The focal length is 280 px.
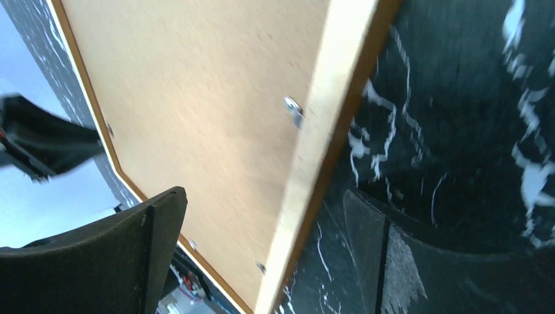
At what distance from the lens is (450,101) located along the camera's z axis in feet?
0.326

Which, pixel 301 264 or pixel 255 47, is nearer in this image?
pixel 255 47

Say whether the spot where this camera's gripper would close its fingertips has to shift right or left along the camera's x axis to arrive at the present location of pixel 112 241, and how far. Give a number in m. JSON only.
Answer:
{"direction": "left", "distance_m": 0.041}

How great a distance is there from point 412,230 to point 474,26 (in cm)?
6.5

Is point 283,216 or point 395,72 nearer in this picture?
point 395,72

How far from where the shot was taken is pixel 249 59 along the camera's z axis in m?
0.151

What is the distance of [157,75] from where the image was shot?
0.750ft

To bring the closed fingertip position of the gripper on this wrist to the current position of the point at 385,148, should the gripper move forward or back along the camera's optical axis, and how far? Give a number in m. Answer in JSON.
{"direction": "back", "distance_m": 0.023}

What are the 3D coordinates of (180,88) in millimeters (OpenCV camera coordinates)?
(-74, -54, 213)

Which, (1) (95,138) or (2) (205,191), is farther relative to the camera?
(1) (95,138)

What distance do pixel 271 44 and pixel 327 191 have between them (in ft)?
0.281

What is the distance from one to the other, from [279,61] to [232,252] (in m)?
0.221

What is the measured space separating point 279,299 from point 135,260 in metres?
0.218

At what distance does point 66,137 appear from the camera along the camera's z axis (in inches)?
15.25

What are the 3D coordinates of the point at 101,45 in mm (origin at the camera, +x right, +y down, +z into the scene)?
(-173, -112, 275)

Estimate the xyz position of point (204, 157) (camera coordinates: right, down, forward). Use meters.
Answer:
(-0.062, -0.002, 0.241)

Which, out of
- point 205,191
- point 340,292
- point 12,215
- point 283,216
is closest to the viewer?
point 283,216

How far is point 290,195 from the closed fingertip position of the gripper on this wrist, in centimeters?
2.6

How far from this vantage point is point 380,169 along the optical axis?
133 millimetres

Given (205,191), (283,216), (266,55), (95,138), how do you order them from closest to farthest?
(266,55) → (283,216) → (205,191) → (95,138)

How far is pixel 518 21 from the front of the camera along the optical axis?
0.079 meters

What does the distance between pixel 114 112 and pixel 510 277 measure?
390mm

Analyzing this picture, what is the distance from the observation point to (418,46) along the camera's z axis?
0.098 meters

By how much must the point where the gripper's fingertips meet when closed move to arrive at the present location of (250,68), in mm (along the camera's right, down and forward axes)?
(-7, -67, 4)

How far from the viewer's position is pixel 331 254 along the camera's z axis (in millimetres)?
192

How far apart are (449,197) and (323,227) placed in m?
0.084

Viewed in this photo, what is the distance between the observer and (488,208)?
10.8 centimetres
